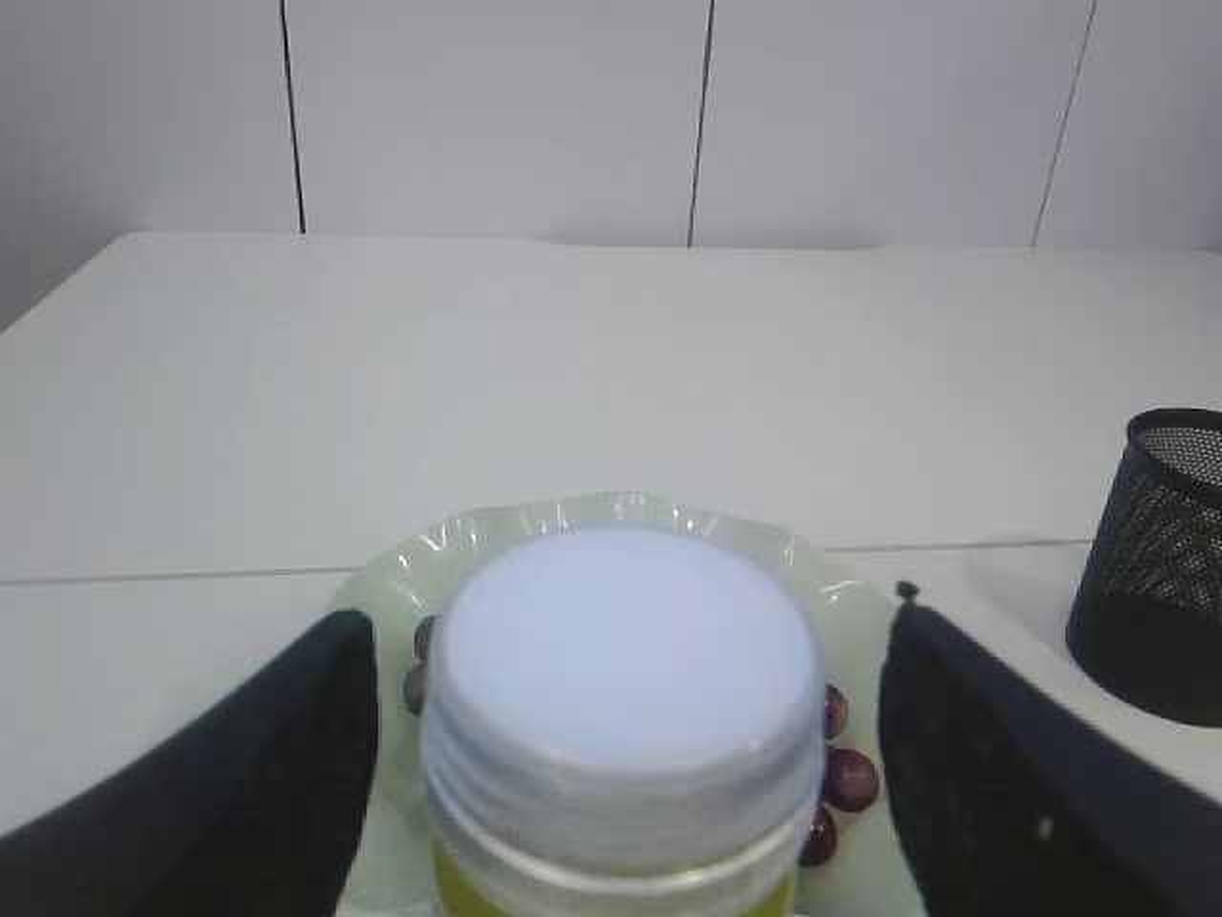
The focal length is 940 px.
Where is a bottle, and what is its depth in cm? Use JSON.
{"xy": [621, 734], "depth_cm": 8.2}
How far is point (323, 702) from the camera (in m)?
0.099
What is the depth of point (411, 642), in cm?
34.6
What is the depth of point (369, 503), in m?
0.503
